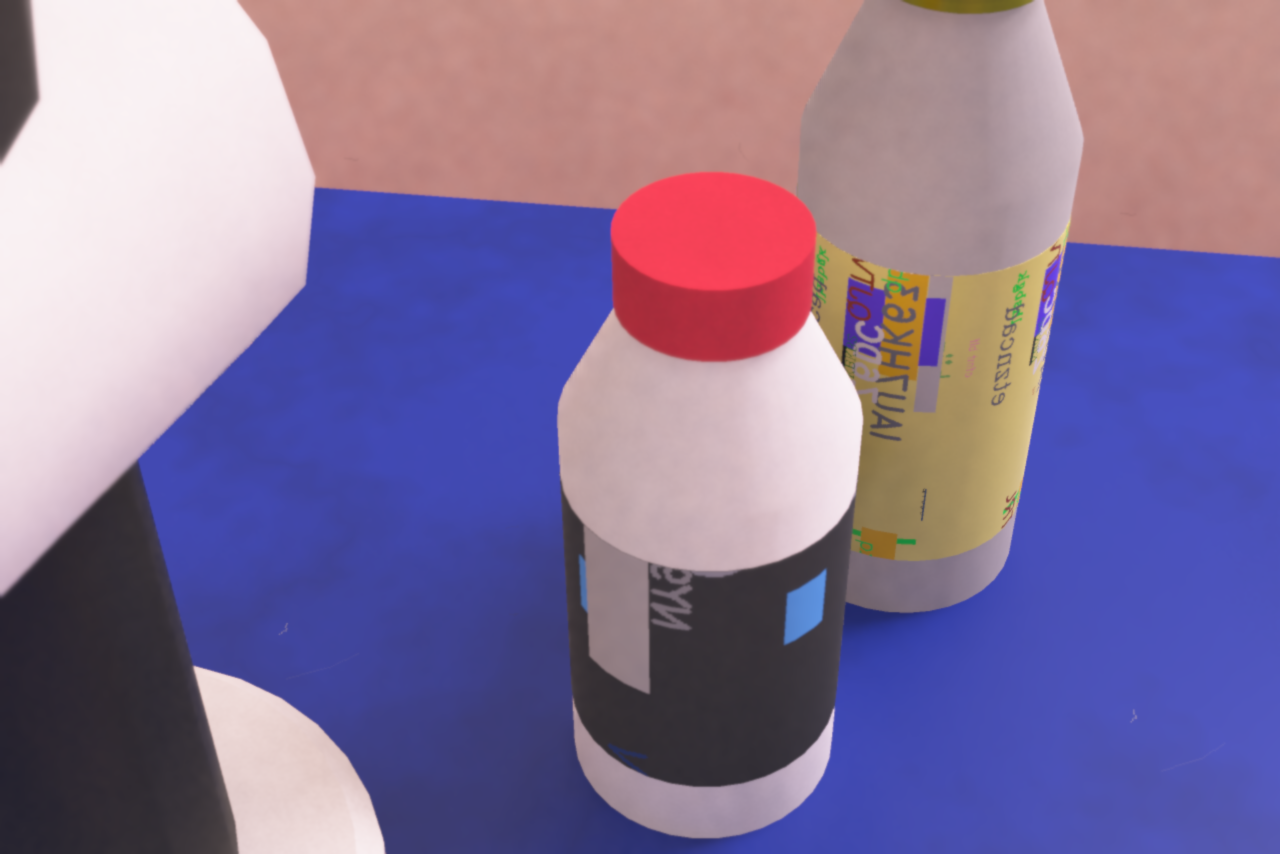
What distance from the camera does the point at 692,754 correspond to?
29.9cm

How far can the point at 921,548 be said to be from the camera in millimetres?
343

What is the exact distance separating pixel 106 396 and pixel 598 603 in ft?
0.391

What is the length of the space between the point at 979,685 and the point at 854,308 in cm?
8.2

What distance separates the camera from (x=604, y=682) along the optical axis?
0.979ft

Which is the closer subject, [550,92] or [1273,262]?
[1273,262]

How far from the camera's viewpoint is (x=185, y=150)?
18.7cm

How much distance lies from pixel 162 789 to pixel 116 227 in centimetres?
8.6

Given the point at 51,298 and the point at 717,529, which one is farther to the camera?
the point at 717,529

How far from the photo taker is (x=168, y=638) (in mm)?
227

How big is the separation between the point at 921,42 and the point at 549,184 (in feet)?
1.375

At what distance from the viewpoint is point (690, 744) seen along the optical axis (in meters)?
0.298

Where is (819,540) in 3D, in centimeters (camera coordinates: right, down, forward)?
(2.8, 1.8, 27.5)

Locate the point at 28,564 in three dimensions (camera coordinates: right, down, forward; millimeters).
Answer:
(-64, 14, 183)

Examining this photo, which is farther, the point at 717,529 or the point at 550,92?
the point at 550,92

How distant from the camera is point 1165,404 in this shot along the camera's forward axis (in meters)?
0.403

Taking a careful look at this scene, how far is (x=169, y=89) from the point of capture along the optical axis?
185 mm
